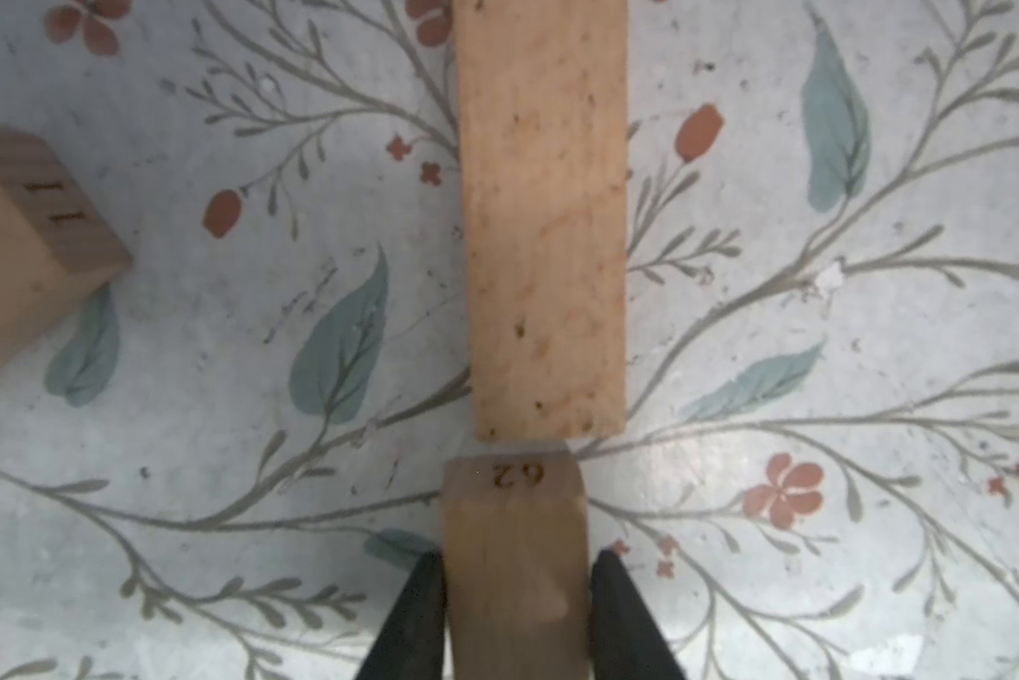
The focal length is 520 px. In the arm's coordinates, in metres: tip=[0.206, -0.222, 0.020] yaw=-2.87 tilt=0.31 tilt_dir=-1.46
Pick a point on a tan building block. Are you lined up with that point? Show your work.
Tan building block: pixel (516, 610)
Where the gripper would land: (514, 577)
Gap right in the picture ≈ -0.001 m
Gap up in the picture ≈ 0.004 m
Picture right, in the arm's axes = (cos(yaw), sin(yaw)) = (cos(-2.87), sin(-2.87)) = (-0.963, -0.268)
Picture up, in the arm's axes = (-sin(yaw), cos(yaw)) = (0.268, -0.963)
Move = gap right × picture right + gap up × picture up = -0.001 × (-0.963, -0.268) + 0.004 × (0.268, -0.963) = (0.002, -0.004) m
Goal = tip + move = (0.206, -0.222) + (0.002, -0.004) = (0.208, -0.226) m
Length of the move = √(0.002² + (-0.004)²) = 0.004 m
Lined up (within 0.02 m)? 0.004 < 0.02, so yes
